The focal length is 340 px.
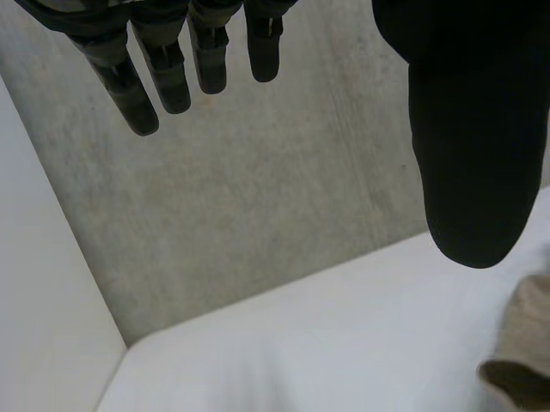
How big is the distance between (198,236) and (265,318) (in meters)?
0.21

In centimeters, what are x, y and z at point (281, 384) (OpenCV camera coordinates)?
(0.7, 22.4, 42.8)

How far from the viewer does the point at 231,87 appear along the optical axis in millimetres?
643

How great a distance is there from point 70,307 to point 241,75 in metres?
0.51

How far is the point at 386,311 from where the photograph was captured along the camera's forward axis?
0.51 m

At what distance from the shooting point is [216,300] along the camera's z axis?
2.309ft

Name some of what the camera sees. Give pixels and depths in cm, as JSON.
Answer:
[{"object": "shorts", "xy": [526, 343], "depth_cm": 35.1}]

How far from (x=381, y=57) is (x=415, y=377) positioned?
22.66 inches

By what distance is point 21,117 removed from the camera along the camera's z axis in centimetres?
60.2

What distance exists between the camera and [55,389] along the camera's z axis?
458mm

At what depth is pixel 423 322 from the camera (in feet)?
1.50

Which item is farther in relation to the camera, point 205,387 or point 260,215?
point 260,215

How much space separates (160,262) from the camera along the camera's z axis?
0.68 metres

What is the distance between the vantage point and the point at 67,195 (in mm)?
634

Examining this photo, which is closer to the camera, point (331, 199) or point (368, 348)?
point (368, 348)

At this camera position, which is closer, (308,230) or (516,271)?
(516,271)

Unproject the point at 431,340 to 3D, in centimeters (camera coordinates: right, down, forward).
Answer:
(19.5, 16.5, 41.9)

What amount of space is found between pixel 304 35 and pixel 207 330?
0.59 m
